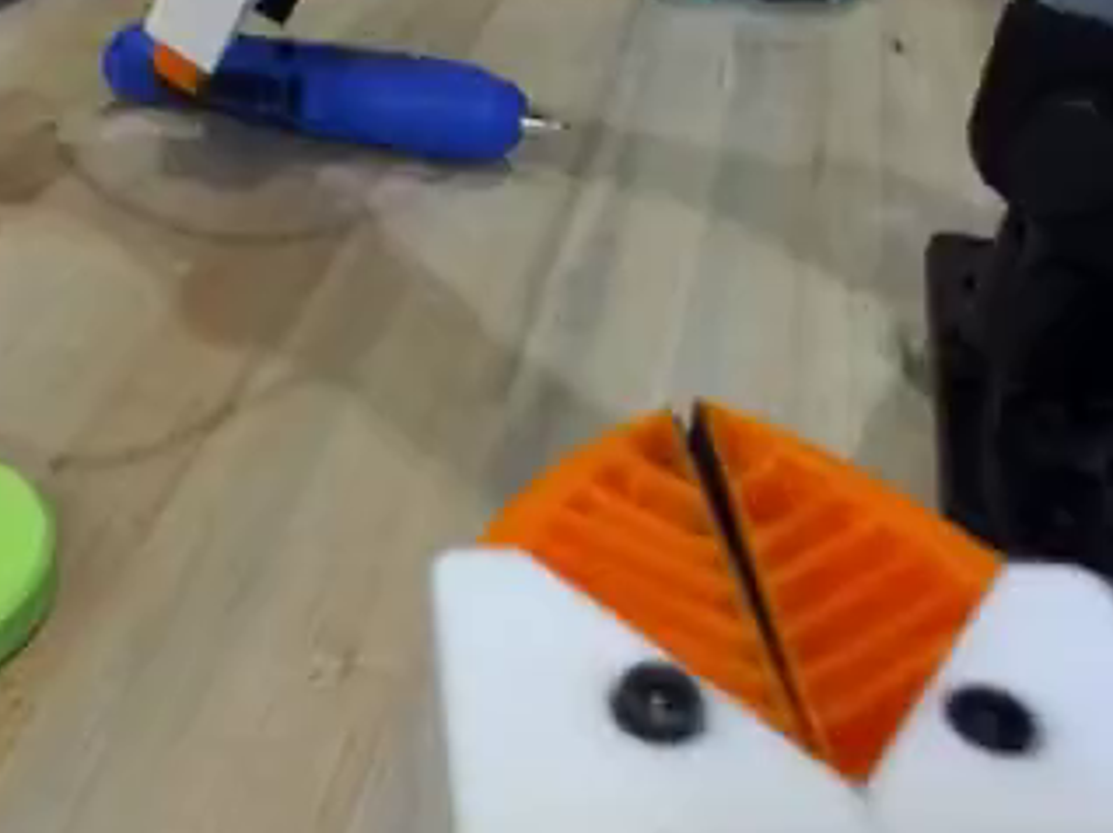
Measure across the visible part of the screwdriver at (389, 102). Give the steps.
Real span: about 22.1 cm
Opposite edges: (102, 65), (553, 124)
Apparent span = sqrt((553 - 102)^2 + (124 - 65)^2) = 455 px
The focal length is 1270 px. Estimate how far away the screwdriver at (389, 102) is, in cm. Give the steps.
Distance = focal length * real span / apparent span = 1270 * 22.1 / 455 = 61.7 cm
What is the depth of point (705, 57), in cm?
73.1
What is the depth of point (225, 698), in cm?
35.1
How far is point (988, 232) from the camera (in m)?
0.589
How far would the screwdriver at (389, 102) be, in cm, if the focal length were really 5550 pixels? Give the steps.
Distance = focal length * real span / apparent span = 5550 * 22.1 / 455 = 269.6 cm
